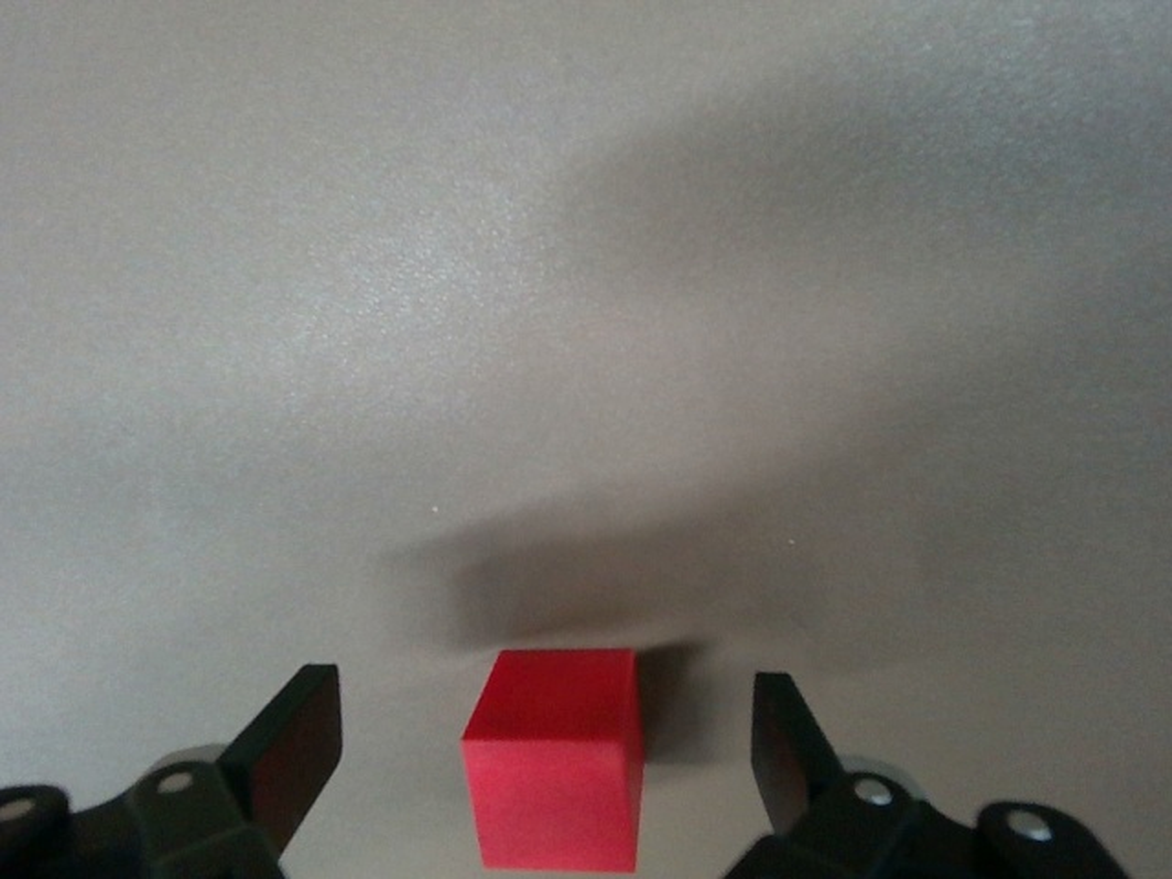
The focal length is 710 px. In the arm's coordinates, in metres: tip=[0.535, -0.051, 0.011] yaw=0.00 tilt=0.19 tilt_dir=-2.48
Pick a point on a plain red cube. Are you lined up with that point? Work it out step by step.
Plain red cube: pixel (555, 755)
Spot straight below the gripper: (547, 715)
Offset right in the image ≈ 0.005 m
Offset up in the image ≈ -0.002 m
Image right, in the arm's axes = (cos(yaw), sin(yaw)) = (cos(0.00), sin(0.00)) = (1.000, 0.000)
Image up, in the arm's axes = (-sin(yaw), cos(yaw)) = (0.000, 1.000)
Move = offset right × image right + offset up × image up = 0.005 × (1.000, 0.000) + (-0.002) × (0.000, 1.000) = (0.005, -0.002) m
New position = tip + move = (0.535, -0.051) + (0.005, -0.002) = (0.540, -0.053) m
Length of the move = √(0.005² + (-0.002)²) = 0.005 m
Lined up (within 0.02 m)? 0.005 < 0.02, so yes
